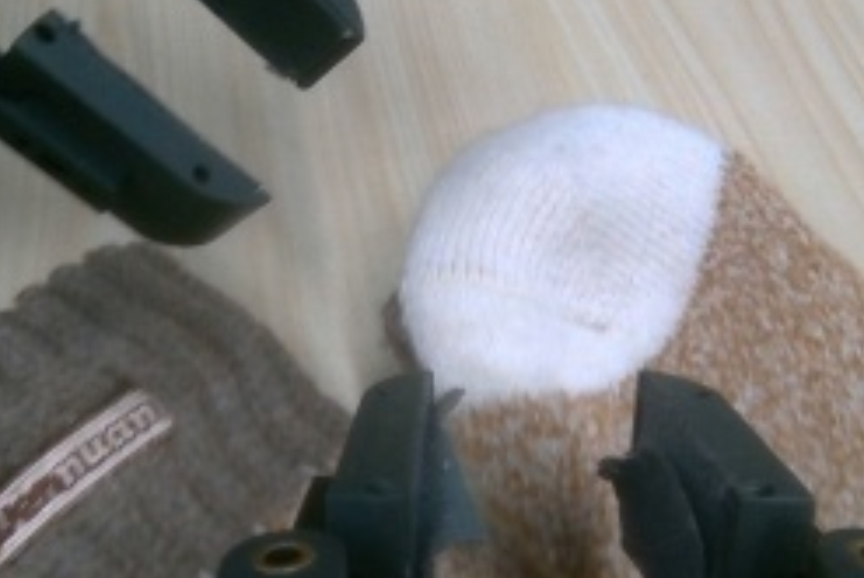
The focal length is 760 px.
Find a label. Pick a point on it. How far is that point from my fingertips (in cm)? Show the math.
Where the fingertips would meet: pixel (524, 426), depth ≈ 11.2 cm
Label: pixel (54, 471), depth ≈ 13.9 cm
Ahead = object depth - fingertip depth = 13.9 - 11.2 = 2.7 cm
Right of the fingertips ≈ -8.4 cm
Down from the fingertips ≈ 1.0 cm
Total distance = √(ahead² + right² + down²) = √(2.7² + (-8.4)² + 1.0²) = 8.9 cm
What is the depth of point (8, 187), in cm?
18.2
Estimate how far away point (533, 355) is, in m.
0.134
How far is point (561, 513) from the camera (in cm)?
12.7
